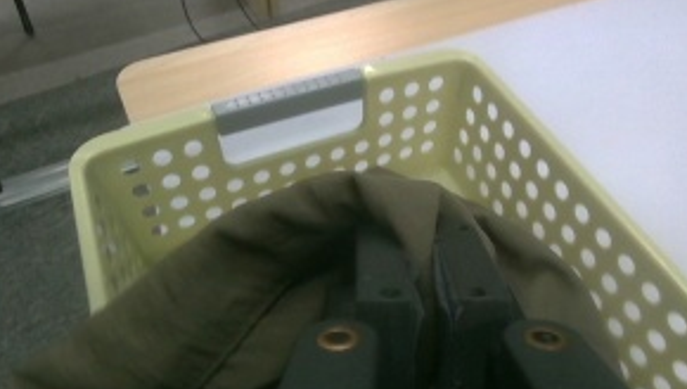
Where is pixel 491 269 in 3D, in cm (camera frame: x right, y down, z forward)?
(2.5, 1.3, 8.5)

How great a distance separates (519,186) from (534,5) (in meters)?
0.311

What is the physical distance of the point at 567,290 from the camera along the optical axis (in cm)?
13.4

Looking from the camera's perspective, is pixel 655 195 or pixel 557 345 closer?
pixel 557 345

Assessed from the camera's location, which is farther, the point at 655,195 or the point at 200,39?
the point at 200,39

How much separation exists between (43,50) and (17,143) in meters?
0.351

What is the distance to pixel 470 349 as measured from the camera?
7.8 centimetres

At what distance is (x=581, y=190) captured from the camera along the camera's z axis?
0.227 m

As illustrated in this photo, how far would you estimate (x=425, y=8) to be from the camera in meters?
0.494

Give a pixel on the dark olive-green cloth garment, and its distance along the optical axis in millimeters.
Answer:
(252, 297), 119 millimeters

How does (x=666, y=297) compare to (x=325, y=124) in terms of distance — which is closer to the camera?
(x=666, y=297)

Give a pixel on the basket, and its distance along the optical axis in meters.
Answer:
[522,155], 0.260 meters

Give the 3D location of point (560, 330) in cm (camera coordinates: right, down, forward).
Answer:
(3.1, 1.9, 7.1)

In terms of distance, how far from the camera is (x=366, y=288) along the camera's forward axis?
83mm

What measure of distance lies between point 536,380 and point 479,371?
0.018 m

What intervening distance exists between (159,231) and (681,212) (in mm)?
317

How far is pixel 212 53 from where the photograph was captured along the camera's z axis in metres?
0.441

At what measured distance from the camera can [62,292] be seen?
3.308 feet

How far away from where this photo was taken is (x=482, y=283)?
0.081 metres
